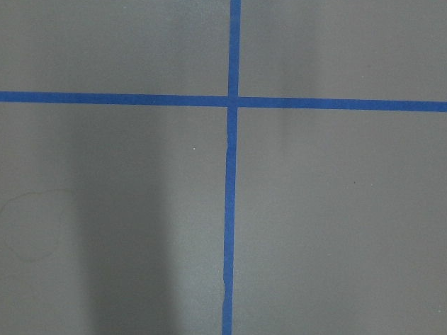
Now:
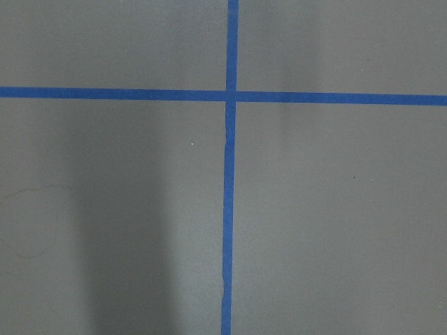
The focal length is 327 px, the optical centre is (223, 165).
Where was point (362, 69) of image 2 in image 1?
[362, 75]
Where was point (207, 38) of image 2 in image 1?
[209, 44]
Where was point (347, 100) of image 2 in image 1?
[348, 106]
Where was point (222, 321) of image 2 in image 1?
[223, 325]
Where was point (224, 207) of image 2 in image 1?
[226, 211]
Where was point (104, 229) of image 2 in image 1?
[106, 233]
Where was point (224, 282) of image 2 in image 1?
[225, 286]
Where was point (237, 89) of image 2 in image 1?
[239, 95]
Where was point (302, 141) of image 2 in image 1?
[303, 146]
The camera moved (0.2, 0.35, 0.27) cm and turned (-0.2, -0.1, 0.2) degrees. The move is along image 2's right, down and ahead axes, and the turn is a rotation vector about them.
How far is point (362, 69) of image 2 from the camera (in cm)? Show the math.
Same point in image 1: (362, 75)
Lens distortion: small
Corrected for the turn = (362, 75) rotated by (0.2, 0.1, -0.2) degrees = (362, 73)
Parallax in y = 73 − 69 = 4 px, too small to triangulate
Estimated depth ≈ 32.2 cm
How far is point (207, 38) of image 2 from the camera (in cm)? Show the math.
Same point in image 1: (209, 44)
Lens distortion: small
Corrected for the turn = (209, 44) rotated by (0.2, 0.1, -0.2) degrees = (209, 43)
Parallax in y = 43 − 38 = 5 px, too small to triangulate
Estimated depth ≈ 31.4 cm
